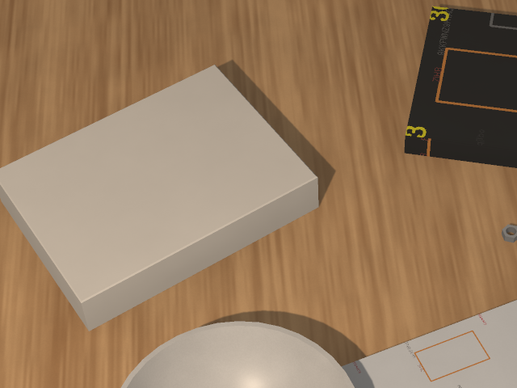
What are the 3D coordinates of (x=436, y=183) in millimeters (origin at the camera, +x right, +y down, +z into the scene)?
(115, -7, 817)

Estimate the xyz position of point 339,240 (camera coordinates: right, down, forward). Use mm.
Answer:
(51, 29, 792)

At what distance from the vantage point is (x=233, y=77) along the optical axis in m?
0.889

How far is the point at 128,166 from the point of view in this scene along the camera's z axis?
2.623ft

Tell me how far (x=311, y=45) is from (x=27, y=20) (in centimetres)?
21.3

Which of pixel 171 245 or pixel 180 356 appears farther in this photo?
pixel 171 245

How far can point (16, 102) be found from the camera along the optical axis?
88.5 cm

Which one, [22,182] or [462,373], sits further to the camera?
[22,182]

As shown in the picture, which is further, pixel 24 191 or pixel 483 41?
pixel 483 41

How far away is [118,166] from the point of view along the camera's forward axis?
0.800 meters

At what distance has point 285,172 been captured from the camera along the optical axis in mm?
789

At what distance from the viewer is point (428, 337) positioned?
2.389 feet

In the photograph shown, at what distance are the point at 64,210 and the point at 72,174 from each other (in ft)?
0.097

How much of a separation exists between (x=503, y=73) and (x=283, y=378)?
27.8cm

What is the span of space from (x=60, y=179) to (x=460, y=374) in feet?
0.903

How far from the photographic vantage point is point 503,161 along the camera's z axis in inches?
32.27

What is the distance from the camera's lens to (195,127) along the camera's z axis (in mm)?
818
